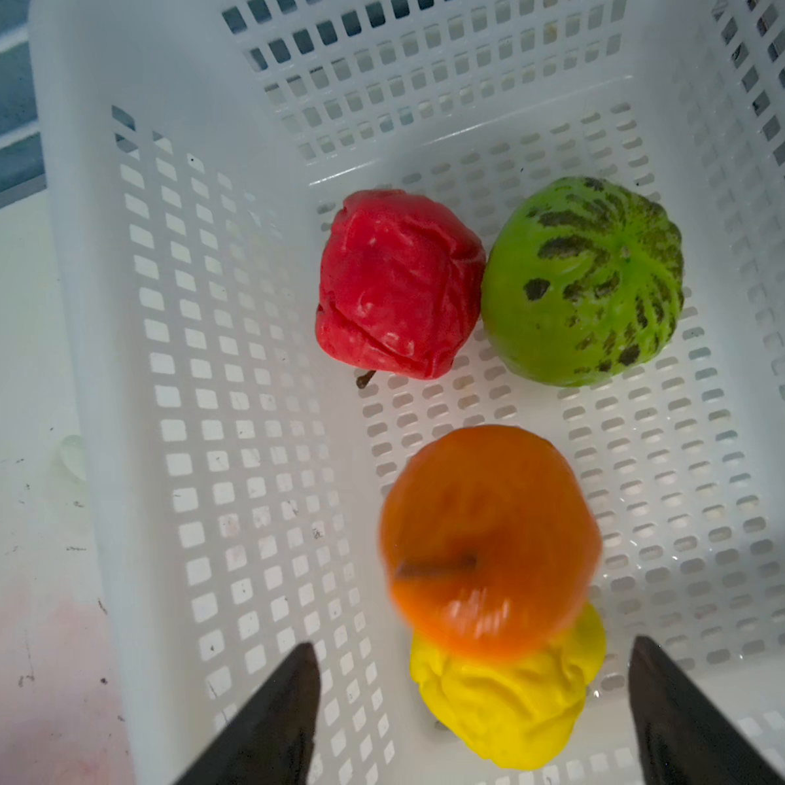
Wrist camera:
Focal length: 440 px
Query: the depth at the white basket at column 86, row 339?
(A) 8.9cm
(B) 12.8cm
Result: B
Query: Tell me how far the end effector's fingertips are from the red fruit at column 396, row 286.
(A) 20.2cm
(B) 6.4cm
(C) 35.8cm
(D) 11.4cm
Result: D
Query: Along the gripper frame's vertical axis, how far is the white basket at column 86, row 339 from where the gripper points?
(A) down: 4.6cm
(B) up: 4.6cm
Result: B
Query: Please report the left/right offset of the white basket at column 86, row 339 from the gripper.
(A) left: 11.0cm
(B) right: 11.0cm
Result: A
